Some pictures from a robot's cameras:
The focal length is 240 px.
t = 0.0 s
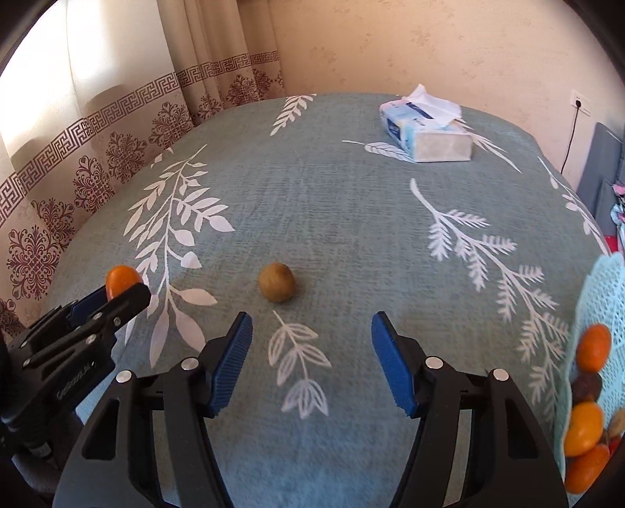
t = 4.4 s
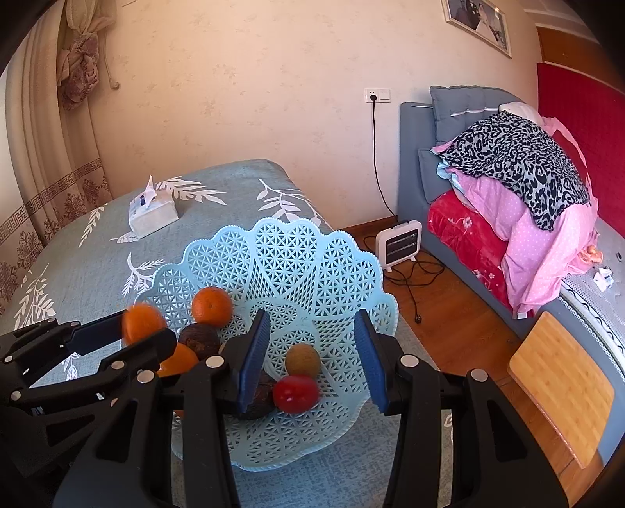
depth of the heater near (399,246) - 1279 millimeters.
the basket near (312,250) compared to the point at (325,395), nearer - The point at (325,395).
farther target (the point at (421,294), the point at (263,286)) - The point at (421,294).
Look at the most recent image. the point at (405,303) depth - 1142 millimeters.
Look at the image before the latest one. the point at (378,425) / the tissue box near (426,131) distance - 284 millimeters.
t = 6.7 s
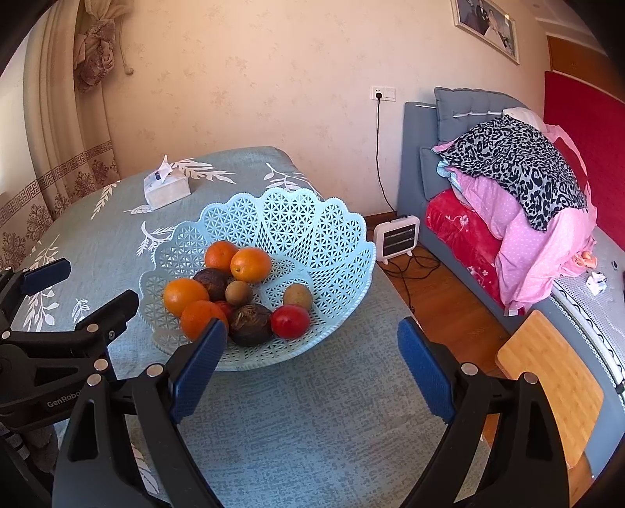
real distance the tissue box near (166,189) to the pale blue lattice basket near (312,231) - 330 millimeters.
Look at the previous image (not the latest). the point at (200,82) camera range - 823 millimeters.
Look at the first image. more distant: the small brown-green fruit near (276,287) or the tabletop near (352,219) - The tabletop.
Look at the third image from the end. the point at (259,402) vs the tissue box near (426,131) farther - The tissue box near (426,131).
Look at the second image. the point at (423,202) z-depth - 1315 millimeters.
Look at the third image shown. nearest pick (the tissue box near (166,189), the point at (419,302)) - The tissue box near (166,189).
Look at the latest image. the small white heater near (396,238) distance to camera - 1309 millimeters.
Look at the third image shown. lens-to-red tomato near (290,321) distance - 171 millimeters.
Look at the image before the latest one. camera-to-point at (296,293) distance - 226 millimeters.
